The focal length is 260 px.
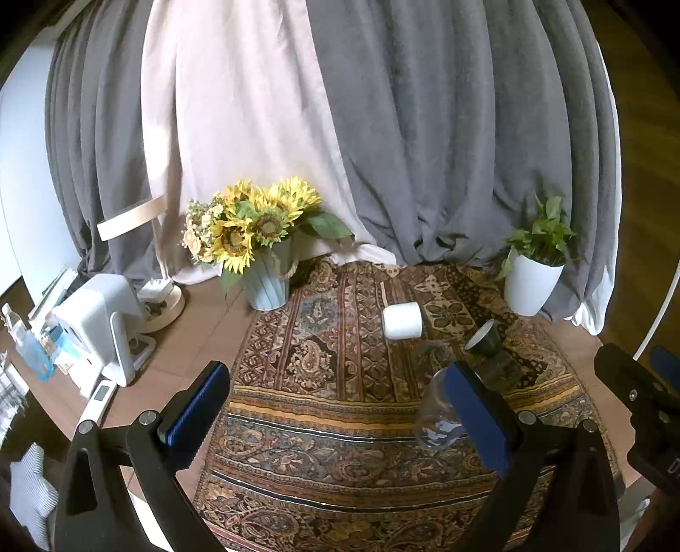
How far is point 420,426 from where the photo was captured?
0.920 feet

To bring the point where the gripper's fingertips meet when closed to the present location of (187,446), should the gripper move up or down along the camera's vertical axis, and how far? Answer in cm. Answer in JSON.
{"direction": "down", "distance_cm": 1.8}

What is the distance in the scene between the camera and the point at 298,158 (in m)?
0.503

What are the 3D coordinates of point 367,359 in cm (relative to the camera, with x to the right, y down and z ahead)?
(5.4, 12.5, 44.4)

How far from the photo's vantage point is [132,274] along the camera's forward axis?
684mm

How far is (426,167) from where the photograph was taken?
0.483 metres

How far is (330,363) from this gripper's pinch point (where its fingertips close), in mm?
325

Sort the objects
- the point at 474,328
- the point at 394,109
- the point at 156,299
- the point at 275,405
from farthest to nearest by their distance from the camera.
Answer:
the point at 156,299
the point at 474,328
the point at 394,109
the point at 275,405

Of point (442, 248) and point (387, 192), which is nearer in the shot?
point (387, 192)

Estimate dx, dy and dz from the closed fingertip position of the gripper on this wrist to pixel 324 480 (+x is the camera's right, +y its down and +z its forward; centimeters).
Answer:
(-1.6, 21.0, 13.6)

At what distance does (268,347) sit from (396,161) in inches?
17.43

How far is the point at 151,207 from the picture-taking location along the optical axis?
413 mm

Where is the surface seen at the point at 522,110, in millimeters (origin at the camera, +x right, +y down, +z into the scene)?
(394, -379, 349)

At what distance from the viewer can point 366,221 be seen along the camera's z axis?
2.165 feet

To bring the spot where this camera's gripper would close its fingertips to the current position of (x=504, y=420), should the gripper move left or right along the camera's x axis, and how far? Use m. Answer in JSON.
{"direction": "right", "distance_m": 0.054}

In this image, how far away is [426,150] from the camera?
463mm

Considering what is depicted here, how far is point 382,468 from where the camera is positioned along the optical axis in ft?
0.915

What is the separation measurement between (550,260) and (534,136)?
276 millimetres

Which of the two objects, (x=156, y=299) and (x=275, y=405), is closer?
(x=275, y=405)

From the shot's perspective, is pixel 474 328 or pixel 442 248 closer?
pixel 474 328

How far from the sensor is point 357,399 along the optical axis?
1.233 feet

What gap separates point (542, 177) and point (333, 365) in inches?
23.30

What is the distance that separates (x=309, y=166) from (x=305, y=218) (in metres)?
0.113

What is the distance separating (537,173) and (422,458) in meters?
0.594

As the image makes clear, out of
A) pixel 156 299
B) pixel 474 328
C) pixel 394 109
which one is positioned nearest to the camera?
pixel 394 109

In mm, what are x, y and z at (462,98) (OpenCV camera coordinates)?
(256, -388, 381)

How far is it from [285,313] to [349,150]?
39.3 centimetres
